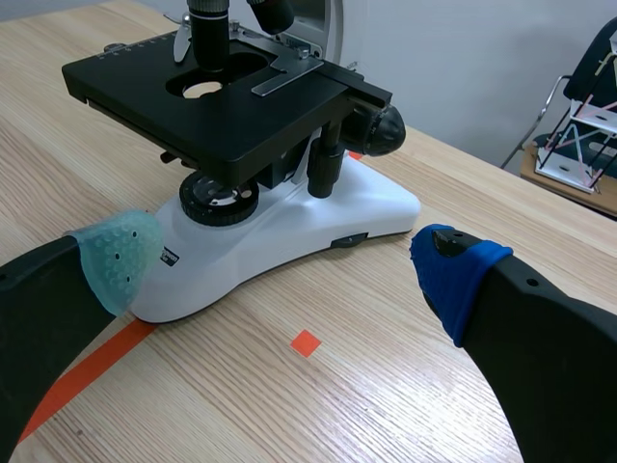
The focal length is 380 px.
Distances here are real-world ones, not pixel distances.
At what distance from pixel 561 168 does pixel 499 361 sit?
121.2 centimetres

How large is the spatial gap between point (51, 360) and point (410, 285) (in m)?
0.330

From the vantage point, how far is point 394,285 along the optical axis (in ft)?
1.230

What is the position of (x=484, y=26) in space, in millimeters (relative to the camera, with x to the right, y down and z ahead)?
(525, -627, 1152)

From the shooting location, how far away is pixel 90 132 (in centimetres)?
47.5

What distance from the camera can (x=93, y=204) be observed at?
396mm

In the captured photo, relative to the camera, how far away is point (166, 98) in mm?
211

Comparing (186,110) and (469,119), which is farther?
(469,119)

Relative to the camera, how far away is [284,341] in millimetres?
320

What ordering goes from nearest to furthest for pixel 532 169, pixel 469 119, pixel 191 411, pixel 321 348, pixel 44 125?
pixel 191 411 < pixel 321 348 < pixel 44 125 < pixel 532 169 < pixel 469 119

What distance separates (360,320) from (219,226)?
0.151 meters

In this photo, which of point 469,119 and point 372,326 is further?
point 469,119

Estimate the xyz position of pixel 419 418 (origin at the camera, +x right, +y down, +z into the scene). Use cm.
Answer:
(8.2, 14.7, 29.1)

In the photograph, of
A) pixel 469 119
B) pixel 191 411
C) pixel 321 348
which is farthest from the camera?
pixel 469 119

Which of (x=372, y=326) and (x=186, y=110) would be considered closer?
(x=186, y=110)

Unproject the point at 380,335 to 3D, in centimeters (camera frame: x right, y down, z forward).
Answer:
(5.8, 9.4, 33.6)

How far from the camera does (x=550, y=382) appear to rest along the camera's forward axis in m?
0.072

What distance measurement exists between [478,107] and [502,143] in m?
0.192

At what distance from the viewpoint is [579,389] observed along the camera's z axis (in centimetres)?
6.6

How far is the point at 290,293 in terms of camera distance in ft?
1.157

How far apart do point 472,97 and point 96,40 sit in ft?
3.830

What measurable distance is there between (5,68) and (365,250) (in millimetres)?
597

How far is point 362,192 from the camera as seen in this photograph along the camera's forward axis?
14.88 inches
